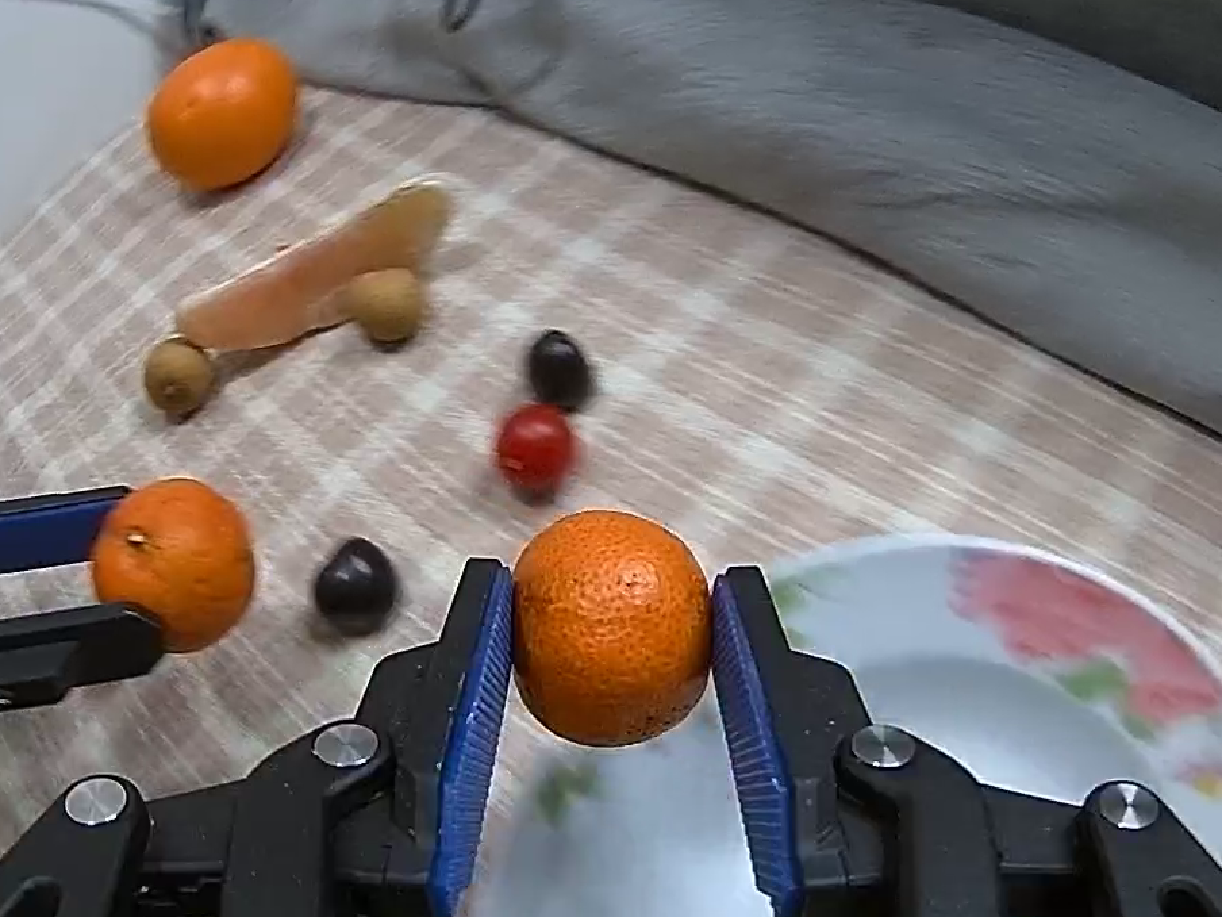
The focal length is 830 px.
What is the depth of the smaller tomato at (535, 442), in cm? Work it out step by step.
Physical size ≈ 2.6 cm
Edges: (535, 403), (535, 498)
Size in pixels = 498 - 403 = 95 px
Distance = focal length · physical size / size in pixels = 830 · 2.6 / 95 = 22.7 cm
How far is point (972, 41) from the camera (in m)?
0.223
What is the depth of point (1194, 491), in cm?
19.8
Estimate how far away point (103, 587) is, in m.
0.155
